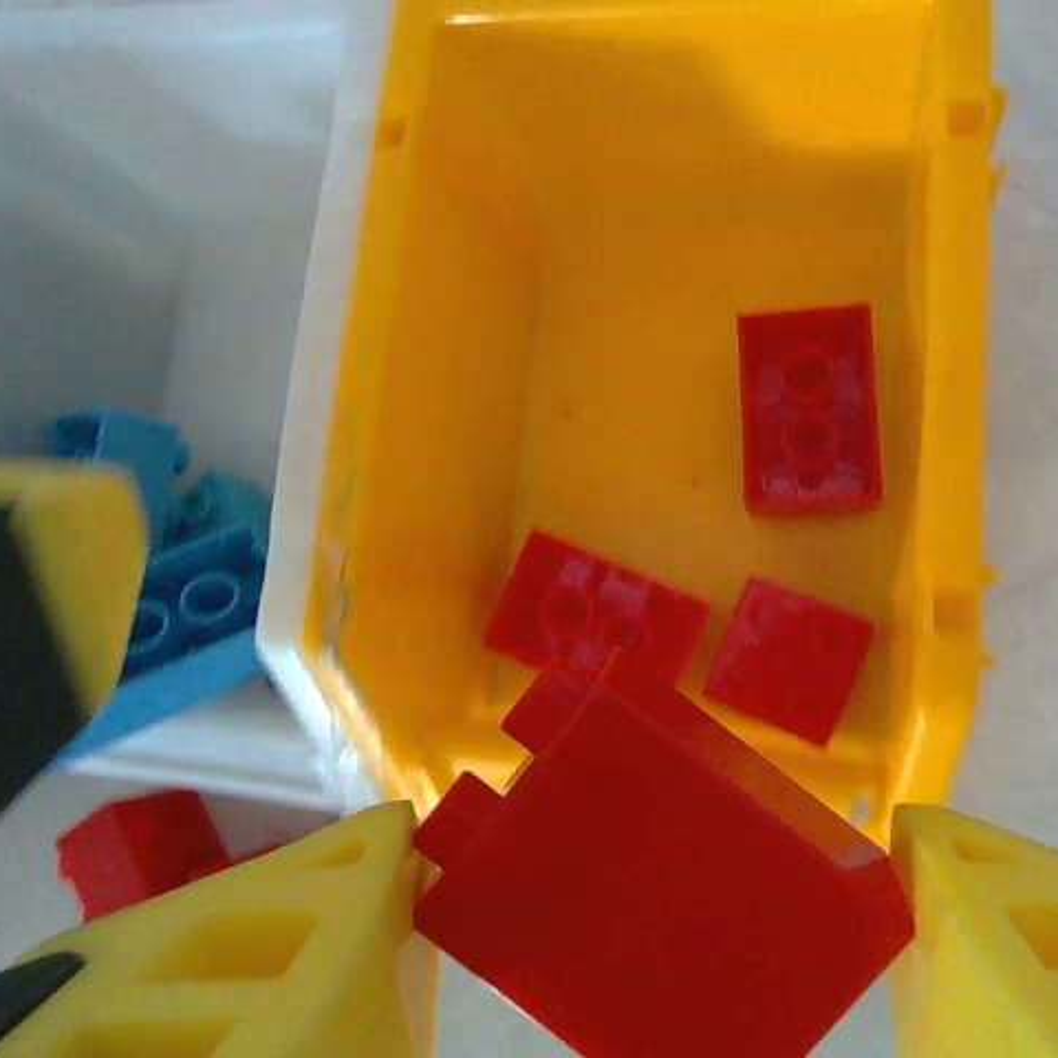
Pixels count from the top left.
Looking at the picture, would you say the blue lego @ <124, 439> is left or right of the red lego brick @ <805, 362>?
left
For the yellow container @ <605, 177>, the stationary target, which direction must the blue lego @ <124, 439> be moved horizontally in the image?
right
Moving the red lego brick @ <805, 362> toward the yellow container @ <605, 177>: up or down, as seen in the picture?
up
